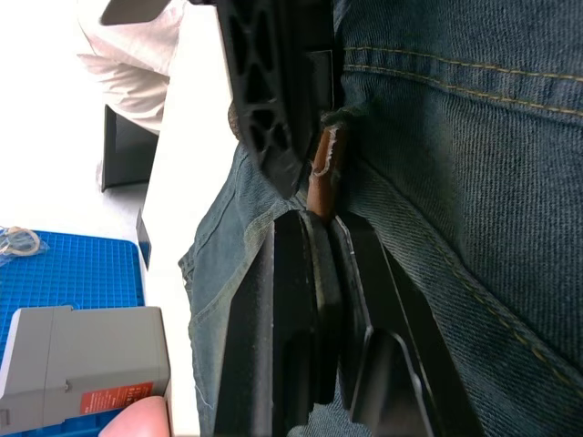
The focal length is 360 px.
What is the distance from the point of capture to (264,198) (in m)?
0.218

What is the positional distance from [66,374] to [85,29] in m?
0.651

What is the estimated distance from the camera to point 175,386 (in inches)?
16.00

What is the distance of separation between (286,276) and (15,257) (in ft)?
2.149

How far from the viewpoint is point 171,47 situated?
739mm

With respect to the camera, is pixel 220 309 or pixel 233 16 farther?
pixel 220 309

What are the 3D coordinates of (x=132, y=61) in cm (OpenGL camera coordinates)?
(-33.5, 33.4, -76.2)

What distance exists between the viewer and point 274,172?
0.129 m

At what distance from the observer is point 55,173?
825 millimetres

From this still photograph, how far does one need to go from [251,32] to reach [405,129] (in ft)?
0.206

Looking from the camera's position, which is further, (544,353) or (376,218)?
(376,218)

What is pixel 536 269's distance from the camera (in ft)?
0.282

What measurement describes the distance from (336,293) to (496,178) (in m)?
0.062

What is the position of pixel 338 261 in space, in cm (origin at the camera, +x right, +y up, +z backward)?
(1.0, -0.9, -7.3)

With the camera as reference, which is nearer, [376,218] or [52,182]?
[376,218]

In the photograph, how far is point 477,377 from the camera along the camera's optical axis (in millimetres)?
94

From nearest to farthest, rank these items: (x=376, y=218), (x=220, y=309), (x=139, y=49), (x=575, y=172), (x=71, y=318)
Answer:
(x=575, y=172), (x=376, y=218), (x=220, y=309), (x=71, y=318), (x=139, y=49)

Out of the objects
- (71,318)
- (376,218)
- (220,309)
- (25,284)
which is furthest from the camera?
(25,284)

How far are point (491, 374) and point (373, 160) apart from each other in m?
0.081

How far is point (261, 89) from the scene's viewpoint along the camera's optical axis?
109mm

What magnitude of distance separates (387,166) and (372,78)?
3.6cm

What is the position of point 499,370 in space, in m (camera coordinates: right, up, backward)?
(0.054, -0.039, -0.090)

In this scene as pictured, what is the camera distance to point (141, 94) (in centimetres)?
83.2
